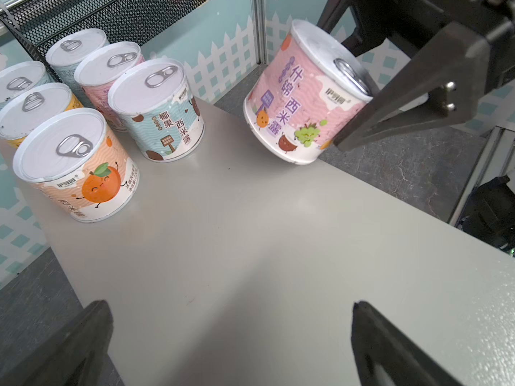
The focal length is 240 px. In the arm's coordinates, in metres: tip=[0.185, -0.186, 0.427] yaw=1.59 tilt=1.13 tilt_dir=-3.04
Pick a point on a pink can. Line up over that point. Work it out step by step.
Pink can: pixel (297, 96)
Where the gripper would land: (248, 340)
Gap right in the image ≈ 0.047 m
Gap up in the image ≈ 0.112 m
Image right, in the arm's axes = (cos(yaw), sin(yaw)) = (cos(1.59), sin(1.59)) = (-0.019, 1.000)
Image up, in the arm's axes = (-sin(yaw), cos(yaw)) = (-1.000, -0.019)
Move = gap right × image right + gap up × image up = 0.047 × (-0.019, 1.000) + 0.112 × (-1.000, -0.019) = (-0.113, 0.045) m
New position = tip + move = (0.185, -0.186) + (-0.113, 0.045) = (0.072, -0.141) m
Length of the move = √((-0.113)² + 0.045²) = 0.122 m
Lined up before the move (within 0.02 m)? 0.122 ≥ 0.02, so no
